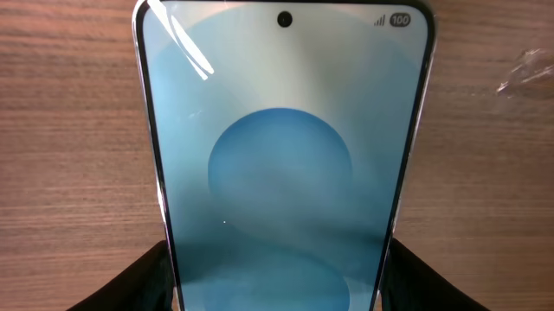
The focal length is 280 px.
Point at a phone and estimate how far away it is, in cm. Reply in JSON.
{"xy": [286, 80], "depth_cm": 7.3}
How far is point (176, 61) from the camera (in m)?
0.071
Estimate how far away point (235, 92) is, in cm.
7.4
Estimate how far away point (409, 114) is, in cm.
7.7
